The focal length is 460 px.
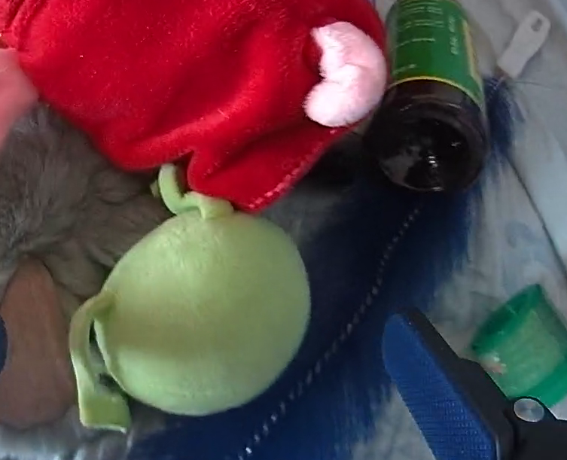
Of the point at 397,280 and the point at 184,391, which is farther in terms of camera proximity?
the point at 397,280

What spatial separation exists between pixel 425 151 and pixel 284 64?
8.3 centimetres

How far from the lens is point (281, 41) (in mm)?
103

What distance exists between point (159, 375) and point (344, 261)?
0.288 ft

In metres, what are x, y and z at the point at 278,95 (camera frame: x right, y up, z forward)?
(-0.001, 0.032, 0.108)

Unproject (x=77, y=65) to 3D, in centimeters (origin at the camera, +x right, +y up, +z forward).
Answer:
(-5.0, 4.0, 10.1)

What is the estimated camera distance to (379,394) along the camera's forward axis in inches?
6.79

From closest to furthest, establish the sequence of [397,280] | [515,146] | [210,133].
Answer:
[210,133] < [397,280] < [515,146]

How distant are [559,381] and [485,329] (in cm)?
4.3

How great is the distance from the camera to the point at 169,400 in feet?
0.396

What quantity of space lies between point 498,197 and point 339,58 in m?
0.155

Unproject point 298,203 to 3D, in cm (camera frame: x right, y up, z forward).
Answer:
(0.6, 1.1, 19.1)

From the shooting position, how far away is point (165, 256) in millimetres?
115

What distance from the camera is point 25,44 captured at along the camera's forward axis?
4.01 inches

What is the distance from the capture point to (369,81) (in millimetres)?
109

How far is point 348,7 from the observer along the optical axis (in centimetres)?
11.3

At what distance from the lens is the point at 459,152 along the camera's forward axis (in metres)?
0.165

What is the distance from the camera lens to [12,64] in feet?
0.346

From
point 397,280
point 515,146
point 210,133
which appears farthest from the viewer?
point 515,146

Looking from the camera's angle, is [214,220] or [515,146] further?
[515,146]

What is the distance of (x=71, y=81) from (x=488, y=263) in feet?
0.634

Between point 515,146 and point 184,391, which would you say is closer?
point 184,391

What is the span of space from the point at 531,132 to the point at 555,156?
0.064ft
